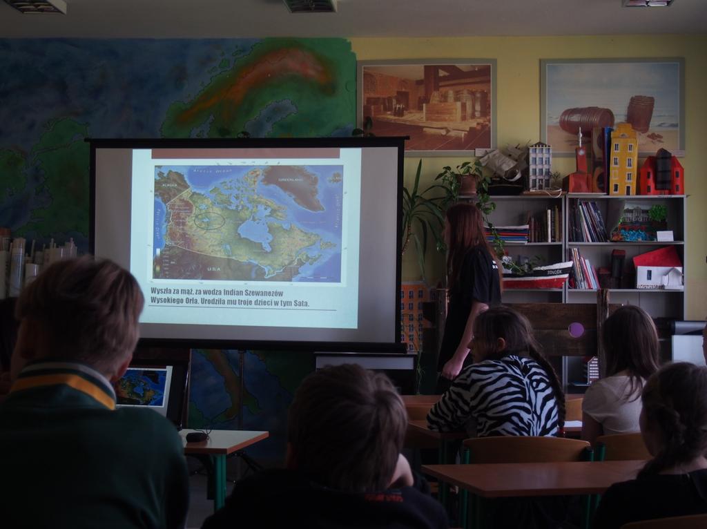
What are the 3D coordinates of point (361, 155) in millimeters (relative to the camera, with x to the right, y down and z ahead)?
(45, -616, 4016)

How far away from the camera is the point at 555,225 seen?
16.7 feet

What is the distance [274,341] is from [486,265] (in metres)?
1.26

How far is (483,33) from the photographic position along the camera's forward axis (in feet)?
17.1

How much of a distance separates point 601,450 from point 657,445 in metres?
0.72

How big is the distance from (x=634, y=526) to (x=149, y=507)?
87cm

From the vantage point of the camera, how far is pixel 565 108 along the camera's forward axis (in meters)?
5.24

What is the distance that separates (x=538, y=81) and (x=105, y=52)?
330cm

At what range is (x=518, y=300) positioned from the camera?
5.23 m

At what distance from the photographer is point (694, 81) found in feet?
17.1

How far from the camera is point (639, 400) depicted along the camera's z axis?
97.9 inches

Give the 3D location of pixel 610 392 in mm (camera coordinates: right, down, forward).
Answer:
(904, 450, 2492)

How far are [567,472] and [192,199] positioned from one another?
2832mm

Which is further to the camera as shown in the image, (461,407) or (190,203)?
(190,203)

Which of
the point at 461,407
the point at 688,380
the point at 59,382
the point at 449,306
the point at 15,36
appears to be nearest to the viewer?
the point at 59,382

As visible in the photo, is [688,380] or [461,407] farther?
[461,407]

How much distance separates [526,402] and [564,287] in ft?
9.07

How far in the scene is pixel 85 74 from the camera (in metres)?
5.48

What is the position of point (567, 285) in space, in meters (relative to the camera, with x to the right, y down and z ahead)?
(1.51, 0.15, 5.03)

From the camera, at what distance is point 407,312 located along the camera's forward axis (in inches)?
207

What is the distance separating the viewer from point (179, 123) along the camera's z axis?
5.39 meters

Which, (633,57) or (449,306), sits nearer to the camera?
(449,306)

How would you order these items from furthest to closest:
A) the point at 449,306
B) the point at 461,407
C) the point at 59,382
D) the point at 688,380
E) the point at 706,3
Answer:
the point at 706,3
the point at 449,306
the point at 461,407
the point at 688,380
the point at 59,382
